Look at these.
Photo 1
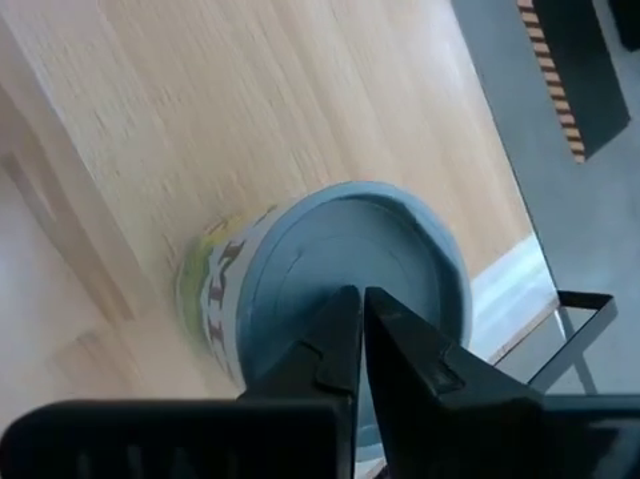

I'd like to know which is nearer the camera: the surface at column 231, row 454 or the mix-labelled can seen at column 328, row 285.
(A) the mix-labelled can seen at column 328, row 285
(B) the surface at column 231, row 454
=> (B) the surface at column 231, row 454
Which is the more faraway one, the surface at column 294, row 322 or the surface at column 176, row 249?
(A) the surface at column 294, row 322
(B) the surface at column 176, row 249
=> (B) the surface at column 176, row 249
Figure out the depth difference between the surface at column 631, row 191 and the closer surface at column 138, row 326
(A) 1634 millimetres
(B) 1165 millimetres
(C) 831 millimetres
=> (A) 1634 millimetres
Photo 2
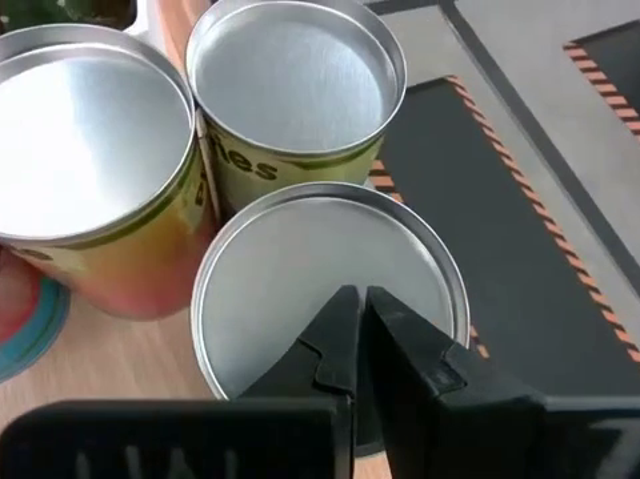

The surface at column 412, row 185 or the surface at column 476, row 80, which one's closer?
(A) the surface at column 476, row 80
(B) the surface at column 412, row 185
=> (B) the surface at column 412, row 185
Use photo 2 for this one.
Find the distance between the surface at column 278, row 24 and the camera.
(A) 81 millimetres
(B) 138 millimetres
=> (B) 138 millimetres
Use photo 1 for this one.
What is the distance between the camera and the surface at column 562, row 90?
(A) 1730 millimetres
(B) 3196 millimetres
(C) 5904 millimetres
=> (A) 1730 millimetres
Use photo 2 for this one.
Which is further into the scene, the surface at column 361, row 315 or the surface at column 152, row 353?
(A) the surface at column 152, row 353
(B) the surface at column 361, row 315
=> (A) the surface at column 152, row 353
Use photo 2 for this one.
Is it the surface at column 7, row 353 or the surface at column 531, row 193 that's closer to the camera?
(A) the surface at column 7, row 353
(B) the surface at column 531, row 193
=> (A) the surface at column 7, row 353
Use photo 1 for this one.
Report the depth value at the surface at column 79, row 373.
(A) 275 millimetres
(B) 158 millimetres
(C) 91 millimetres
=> (A) 275 millimetres
